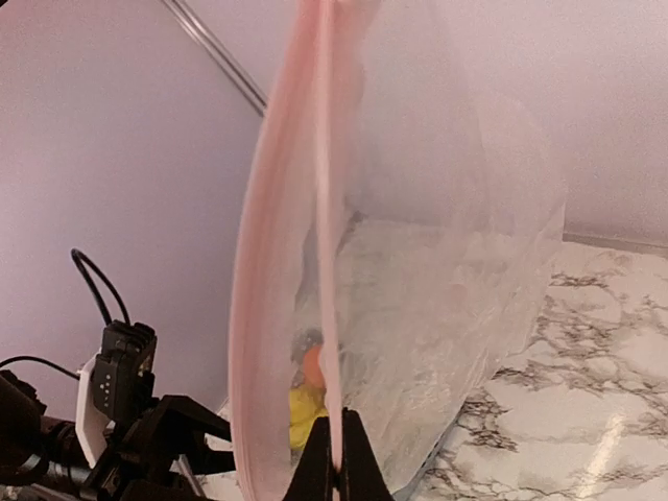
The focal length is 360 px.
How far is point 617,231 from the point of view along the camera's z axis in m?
0.417

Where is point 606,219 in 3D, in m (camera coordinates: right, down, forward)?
(0.414, -0.041, 0.417)

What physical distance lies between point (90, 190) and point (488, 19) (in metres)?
0.706

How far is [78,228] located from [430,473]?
0.716m

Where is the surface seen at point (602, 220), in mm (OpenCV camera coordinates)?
(411, -40, 424)

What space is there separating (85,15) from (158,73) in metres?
0.221

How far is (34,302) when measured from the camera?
1.740 ft

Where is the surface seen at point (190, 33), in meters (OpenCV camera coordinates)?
(-0.297, -0.470, 0.658)

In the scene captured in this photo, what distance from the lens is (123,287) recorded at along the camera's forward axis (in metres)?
0.642

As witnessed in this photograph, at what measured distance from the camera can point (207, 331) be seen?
2.479 feet

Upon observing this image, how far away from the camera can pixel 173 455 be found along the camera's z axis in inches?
8.18

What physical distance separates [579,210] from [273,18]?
22.80 inches

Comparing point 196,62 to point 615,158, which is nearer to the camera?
point 615,158

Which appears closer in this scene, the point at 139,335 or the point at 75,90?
the point at 139,335

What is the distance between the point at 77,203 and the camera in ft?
1.879

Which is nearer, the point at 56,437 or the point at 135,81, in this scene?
the point at 56,437

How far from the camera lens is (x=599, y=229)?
44.0cm

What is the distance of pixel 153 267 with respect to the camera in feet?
2.223

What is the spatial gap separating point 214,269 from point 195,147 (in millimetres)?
266

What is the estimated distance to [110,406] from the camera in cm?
14.6

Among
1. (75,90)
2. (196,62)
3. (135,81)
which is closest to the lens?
(75,90)

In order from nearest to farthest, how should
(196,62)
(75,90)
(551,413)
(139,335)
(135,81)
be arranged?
(139,335), (551,413), (75,90), (135,81), (196,62)

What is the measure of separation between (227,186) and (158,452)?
641mm
